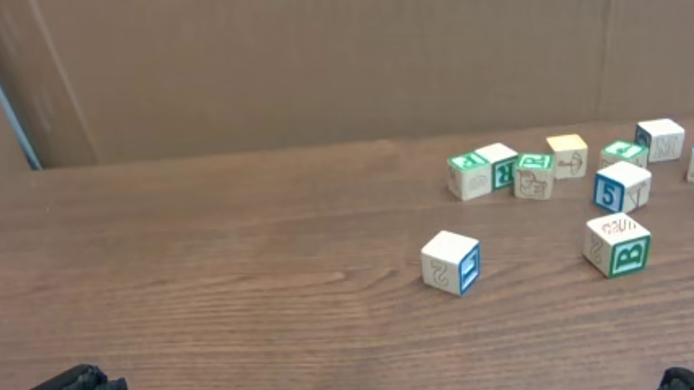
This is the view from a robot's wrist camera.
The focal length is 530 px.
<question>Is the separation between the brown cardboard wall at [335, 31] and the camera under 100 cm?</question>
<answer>Yes</answer>
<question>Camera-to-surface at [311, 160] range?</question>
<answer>60.9 cm</answer>
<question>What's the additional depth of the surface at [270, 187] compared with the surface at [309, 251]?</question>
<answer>12.0 cm</answer>
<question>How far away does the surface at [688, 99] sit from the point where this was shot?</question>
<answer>56.4 cm</answer>
